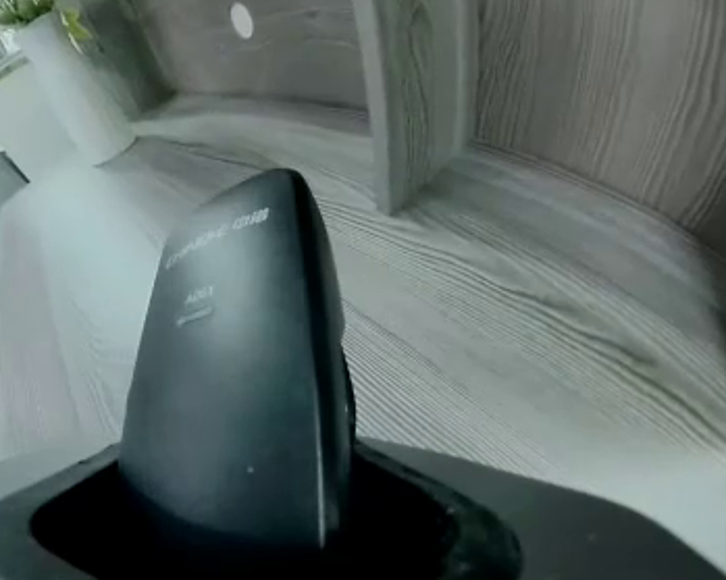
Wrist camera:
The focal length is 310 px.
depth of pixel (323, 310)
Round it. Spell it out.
Nine centimetres.

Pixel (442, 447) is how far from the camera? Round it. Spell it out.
Thirteen centimetres.

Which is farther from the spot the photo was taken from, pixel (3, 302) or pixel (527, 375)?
Pixel (3, 302).

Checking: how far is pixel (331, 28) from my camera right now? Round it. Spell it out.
Twenty-seven centimetres.

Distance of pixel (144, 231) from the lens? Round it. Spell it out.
Twenty-three centimetres.

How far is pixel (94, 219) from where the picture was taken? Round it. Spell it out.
Twenty-five centimetres.

